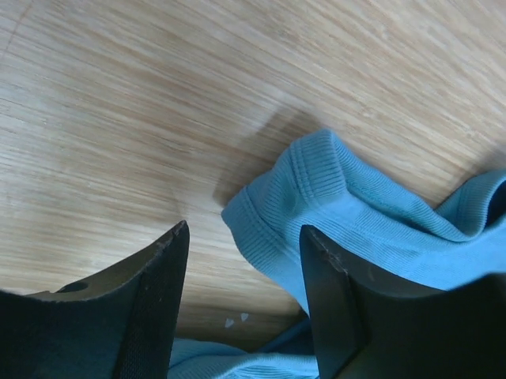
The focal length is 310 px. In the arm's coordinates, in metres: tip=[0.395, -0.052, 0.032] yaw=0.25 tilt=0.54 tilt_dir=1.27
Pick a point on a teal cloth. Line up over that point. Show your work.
Teal cloth: pixel (319, 185)
Going straight down, the gripper lands at: (246, 229)
Error right in the image ≈ 0.031 m
Error up in the image ≈ 0.023 m
Image right, in the arm's axes = (cos(yaw), sin(yaw)) = (cos(0.25), sin(0.25)) = (0.969, 0.247)
Image up, in the arm's axes = (-sin(yaw), cos(yaw)) = (-0.247, 0.969)
Move = error right × image right + error up × image up = 0.031 × (0.969, 0.247) + 0.023 × (-0.247, 0.969) = (0.024, 0.030) m
Target = tip + move = (0.395, -0.052) + (0.024, 0.030) = (0.419, -0.022) m
Distance to move = √(0.024² + 0.030²) = 0.038 m
Lined up to begin with (within 0.02 m)? 0.038 ≥ 0.02, so no
